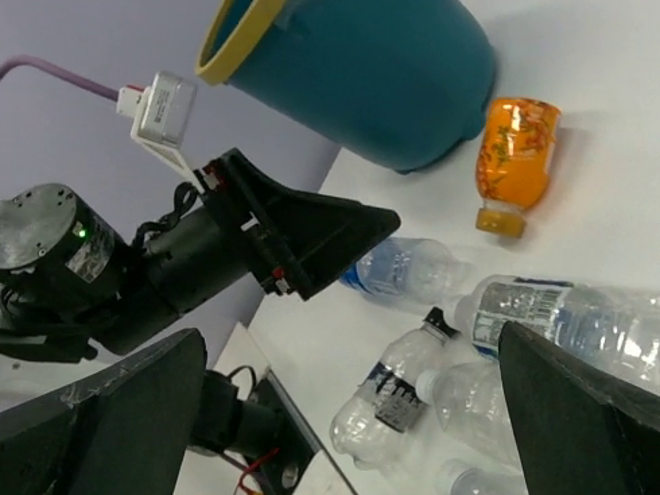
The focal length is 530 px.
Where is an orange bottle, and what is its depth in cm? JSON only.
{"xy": [516, 151], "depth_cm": 44.7}
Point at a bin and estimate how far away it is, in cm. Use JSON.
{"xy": [383, 61], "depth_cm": 50.7}
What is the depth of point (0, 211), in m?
0.29
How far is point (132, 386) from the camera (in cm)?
10.3
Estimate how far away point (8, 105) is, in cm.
69.4
